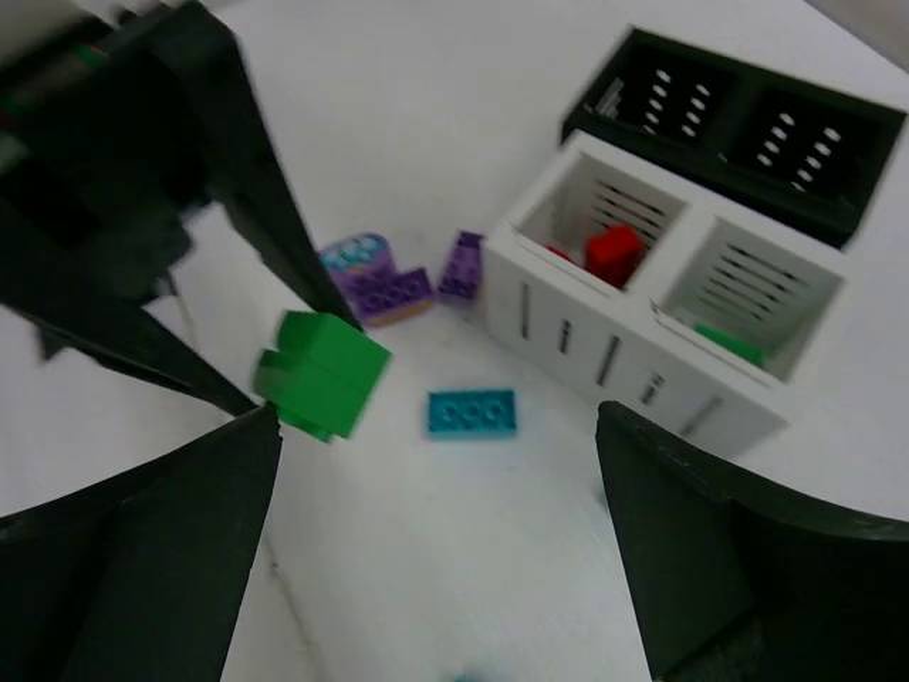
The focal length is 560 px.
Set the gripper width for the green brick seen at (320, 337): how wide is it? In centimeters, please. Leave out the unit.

1.8

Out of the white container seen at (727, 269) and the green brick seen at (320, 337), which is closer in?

green brick

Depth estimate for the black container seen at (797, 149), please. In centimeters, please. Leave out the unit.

39.2

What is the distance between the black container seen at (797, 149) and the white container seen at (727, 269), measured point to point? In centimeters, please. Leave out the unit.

12.2

